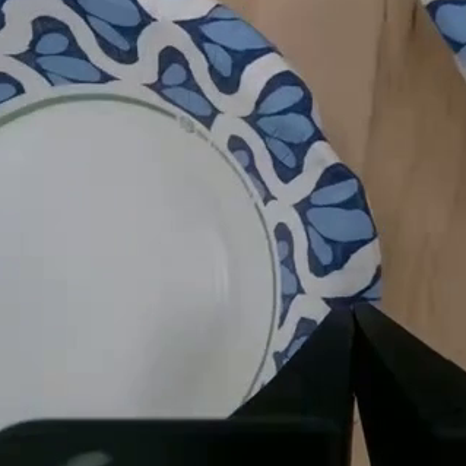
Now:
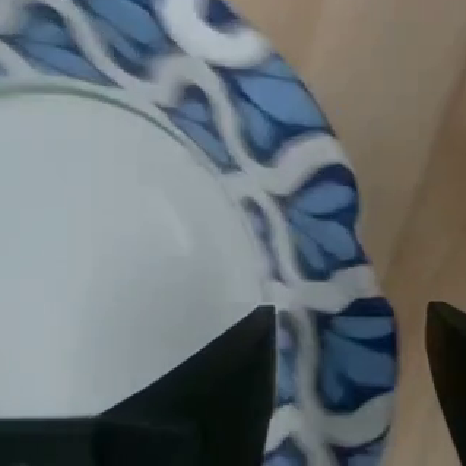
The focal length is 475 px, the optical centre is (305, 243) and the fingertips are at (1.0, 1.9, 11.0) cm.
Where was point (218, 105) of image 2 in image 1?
[189, 56]
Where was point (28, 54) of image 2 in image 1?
[41, 69]
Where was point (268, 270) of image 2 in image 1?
[262, 198]
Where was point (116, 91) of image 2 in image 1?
[113, 85]
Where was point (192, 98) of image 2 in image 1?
[170, 63]
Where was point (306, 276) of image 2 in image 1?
[286, 179]
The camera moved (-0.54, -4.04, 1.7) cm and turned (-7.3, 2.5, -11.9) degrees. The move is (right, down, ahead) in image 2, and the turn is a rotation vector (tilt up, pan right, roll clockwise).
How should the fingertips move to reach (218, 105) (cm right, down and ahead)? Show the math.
Same point in image 1: (189, 56)
Lens distortion: small
Without the rotation = (189, 56) rotated by (7.3, -2.5, 11.9) degrees = (210, -44)
Parallax in y = -44 - 105 = -149 px
Pixels from centre = -44 - 243 = -287 px
Depth = (focal length × move down - pixels from centre × move ahead) / parallax = (475 × (-4.04) - (-287) × 1.7) / (-149) = (-1919 - (-487.9)) / (-149) = -1431.1 / (-149) = 9.6 cm
Right of the camera = (x - centre x) × depth / focal length = (218 - 305) × 9.6 / 475 = -1.8 cm
Down from the camera = (y - centre y) × depth / focal length = (105 - 243) × 9.6 / 475 = -2.8 cm
Offset = (right, down, depth) - fingertips = (-1.8, -2.8, 9.6) - (1.0, 1.9, 11.0) = (-2.8, -4.7, -1.4) cm
Between the fingers? no
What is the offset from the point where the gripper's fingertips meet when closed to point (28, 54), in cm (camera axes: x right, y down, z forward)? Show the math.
Same point in image 1: (41, 69)
Lens distortion: small
Without the rotation = (41, 69) rotated by (7.3, -2.5, 11.9) degrees = (47, -68)
Parallax in y = -68 - 54 = -122 px
Pixels from centre = -68 - 243 = -311 px
Depth = (focal length × move down - pixels from centre × move ahead) / parallax = (475 × (-4.04) - (-311) × 1.7) / (-122) = (-1919 - (-528.7)) / (-122) = -1390.3 / (-122) = 11.4 cm
Right of the camera = (x - centre x) × depth / focal length = (28 - 305) × 11.4 / 475 = -6.6 cm
Down from the camera = (y - centre y) × depth / focal length = (54 - 243) × 11.4 / 475 = -4.5 cm
Offset = (right, down, depth) - fingertips = (-6.6, -4.5, 11.4) - (1.0, 1.9, 11.0) = (-7.6, -6.4, 0.4) cm
Between the fingers? no
